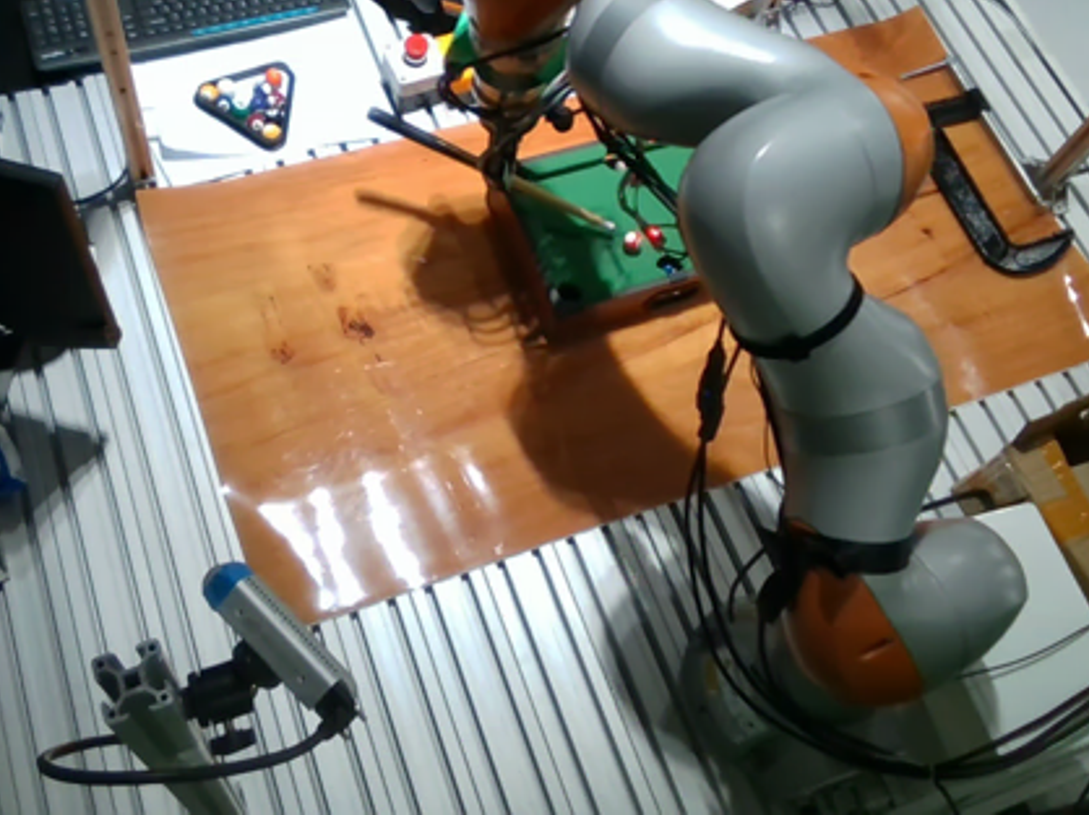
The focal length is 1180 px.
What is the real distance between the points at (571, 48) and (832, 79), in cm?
23.0
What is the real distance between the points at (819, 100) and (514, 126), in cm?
49.5
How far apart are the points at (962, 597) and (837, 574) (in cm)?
11.5
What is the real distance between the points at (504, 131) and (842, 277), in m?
0.548
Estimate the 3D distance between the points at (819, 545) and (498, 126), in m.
0.615
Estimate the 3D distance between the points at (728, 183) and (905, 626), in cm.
38.4
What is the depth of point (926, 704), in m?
0.965
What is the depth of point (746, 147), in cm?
87.6
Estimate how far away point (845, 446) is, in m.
0.934
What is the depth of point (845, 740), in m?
1.148
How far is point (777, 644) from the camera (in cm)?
99.8
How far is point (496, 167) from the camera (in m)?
1.373
